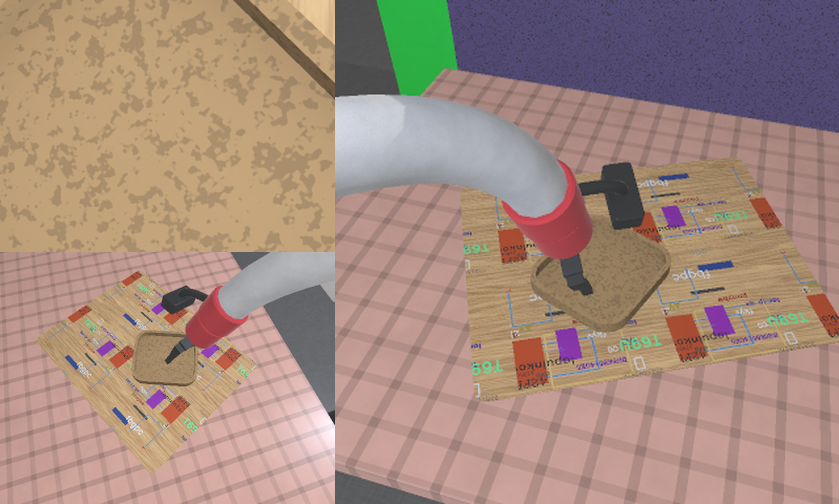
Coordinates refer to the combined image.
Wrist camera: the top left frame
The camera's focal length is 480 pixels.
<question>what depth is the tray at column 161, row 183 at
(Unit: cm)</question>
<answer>16.1 centimetres</answer>
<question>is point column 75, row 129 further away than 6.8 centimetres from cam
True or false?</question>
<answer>True</answer>
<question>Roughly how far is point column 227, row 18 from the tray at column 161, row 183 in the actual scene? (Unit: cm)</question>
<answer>5.7 centimetres</answer>
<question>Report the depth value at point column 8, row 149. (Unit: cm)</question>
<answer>17.0 centimetres</answer>
